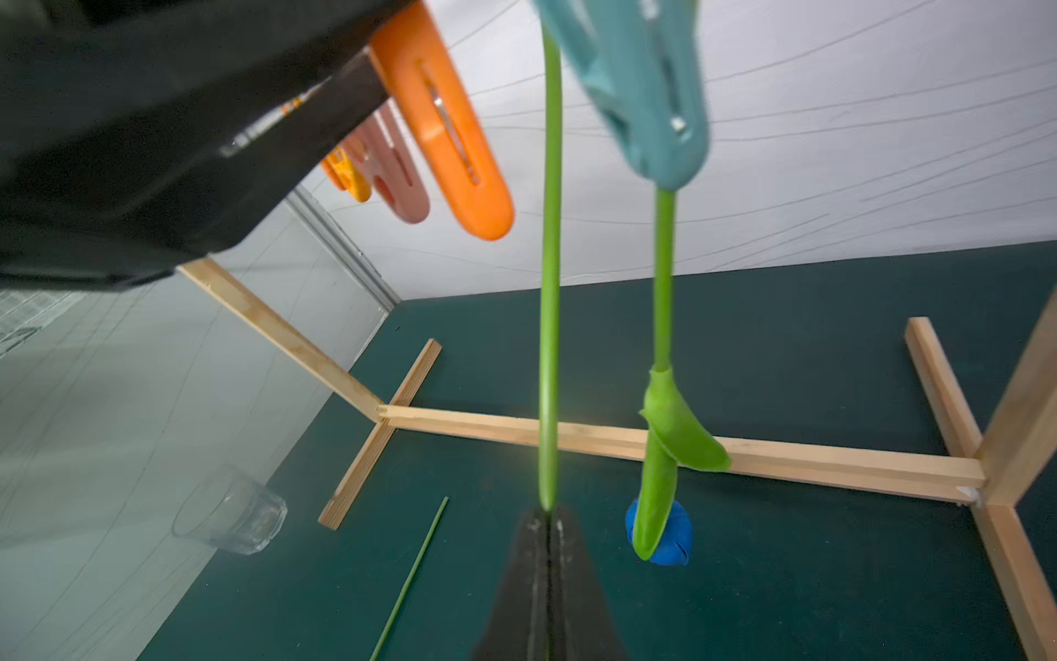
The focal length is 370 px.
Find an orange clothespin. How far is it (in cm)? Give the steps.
Pixel: (435, 131)
Edge pixels: (416, 140), (473, 112)
Apparent span = sqrt((473 - 416)^2 + (140 - 112)^2) = 64 px
Physical span ≈ 1.6 cm
Depth = focal length * physical span / apparent span = 370 * 1.6 / 64 = 9.2 cm
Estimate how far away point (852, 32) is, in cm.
30.8
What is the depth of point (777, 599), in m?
0.26
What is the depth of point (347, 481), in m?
0.48
